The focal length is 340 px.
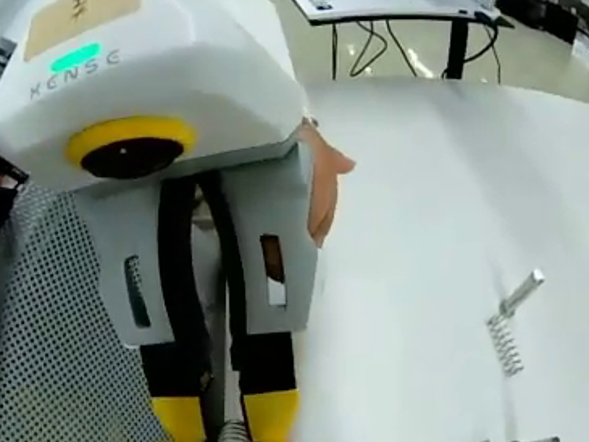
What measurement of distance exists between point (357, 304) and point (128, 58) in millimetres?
252

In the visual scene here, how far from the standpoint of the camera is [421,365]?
0.231m

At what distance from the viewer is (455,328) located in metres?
0.247

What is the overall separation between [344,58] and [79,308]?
2.090m

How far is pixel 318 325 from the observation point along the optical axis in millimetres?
258

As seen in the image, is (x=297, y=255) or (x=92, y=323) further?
(x=92, y=323)

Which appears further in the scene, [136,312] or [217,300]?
[217,300]

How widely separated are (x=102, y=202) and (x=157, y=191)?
0.070ft

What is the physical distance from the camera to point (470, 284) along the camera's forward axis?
270 millimetres

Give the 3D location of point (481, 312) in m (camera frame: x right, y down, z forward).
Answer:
(0.163, 0.066, 0.254)

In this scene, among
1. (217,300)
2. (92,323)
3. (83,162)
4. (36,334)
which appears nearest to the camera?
(83,162)

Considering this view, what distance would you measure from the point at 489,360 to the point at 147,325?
25.3 centimetres

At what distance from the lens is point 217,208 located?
4.42 inches

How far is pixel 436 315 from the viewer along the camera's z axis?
10.04 inches

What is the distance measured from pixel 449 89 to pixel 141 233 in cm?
51.8

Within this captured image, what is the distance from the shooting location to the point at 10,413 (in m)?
0.108

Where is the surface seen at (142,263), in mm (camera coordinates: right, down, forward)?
(-53, 14, 111)

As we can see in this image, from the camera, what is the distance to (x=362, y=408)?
21.4 cm

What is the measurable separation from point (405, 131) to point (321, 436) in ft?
1.140

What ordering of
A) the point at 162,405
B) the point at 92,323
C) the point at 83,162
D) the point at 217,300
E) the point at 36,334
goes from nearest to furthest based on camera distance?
1. the point at 83,162
2. the point at 162,405
3. the point at 36,334
4. the point at 92,323
5. the point at 217,300

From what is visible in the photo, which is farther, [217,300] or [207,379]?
[217,300]

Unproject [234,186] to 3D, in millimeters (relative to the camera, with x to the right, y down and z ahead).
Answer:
(-19, -12, 111)

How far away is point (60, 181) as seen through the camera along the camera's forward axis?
71 mm
